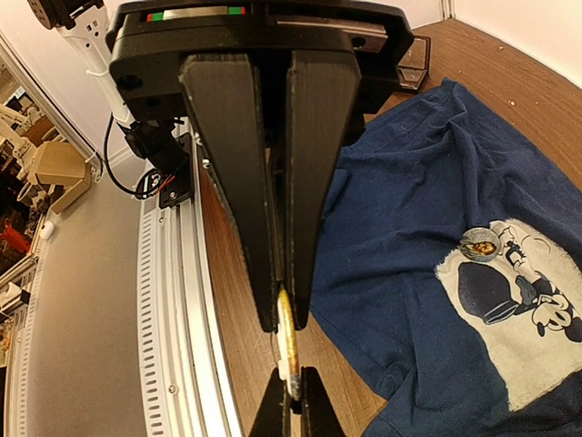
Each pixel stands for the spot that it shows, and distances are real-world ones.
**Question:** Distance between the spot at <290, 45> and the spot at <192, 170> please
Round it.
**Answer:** 49 centimeters

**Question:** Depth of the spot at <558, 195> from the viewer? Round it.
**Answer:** 28 centimeters

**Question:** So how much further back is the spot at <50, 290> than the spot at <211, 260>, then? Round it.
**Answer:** 9 centimeters

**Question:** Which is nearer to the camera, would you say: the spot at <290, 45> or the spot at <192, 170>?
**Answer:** the spot at <290, 45>

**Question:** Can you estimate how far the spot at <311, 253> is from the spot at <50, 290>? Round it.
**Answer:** 67 centimeters

